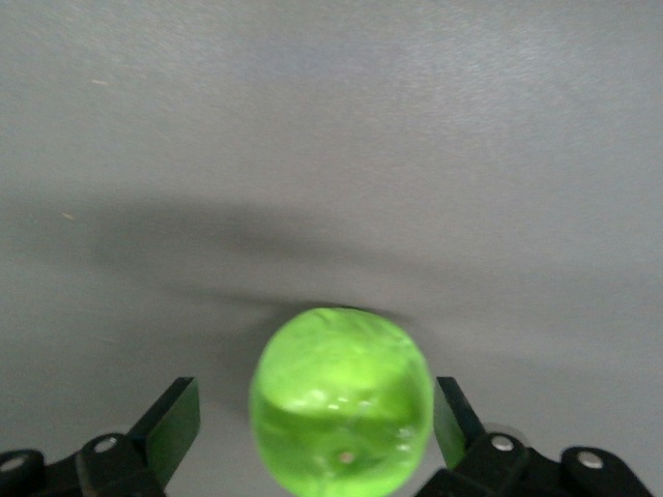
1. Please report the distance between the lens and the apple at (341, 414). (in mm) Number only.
135
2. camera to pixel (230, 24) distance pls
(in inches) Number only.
6.7
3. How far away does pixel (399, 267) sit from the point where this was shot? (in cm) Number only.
19.5
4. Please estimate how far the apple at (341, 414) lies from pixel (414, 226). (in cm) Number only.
9.5
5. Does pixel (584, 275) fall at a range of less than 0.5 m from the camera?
Yes
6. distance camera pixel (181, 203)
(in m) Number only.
0.185
